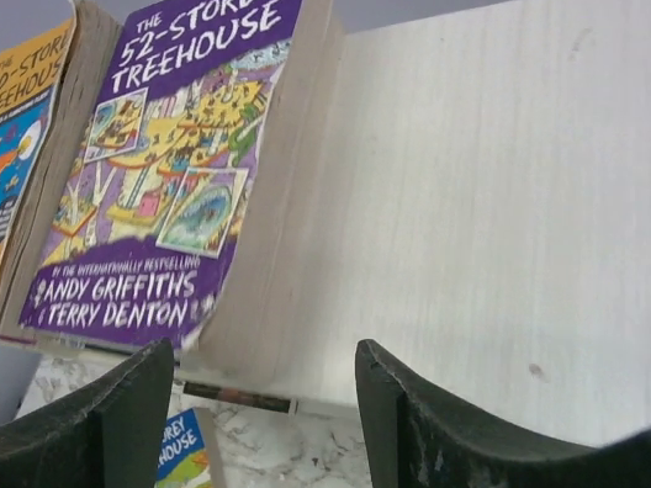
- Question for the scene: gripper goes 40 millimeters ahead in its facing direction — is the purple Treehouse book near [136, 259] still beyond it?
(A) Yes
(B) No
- (A)
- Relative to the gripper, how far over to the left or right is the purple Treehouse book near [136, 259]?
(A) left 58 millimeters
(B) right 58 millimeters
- (A)
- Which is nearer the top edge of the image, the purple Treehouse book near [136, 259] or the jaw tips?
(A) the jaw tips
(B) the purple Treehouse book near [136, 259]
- (B)
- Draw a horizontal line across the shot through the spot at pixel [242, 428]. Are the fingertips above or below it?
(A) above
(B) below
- (A)
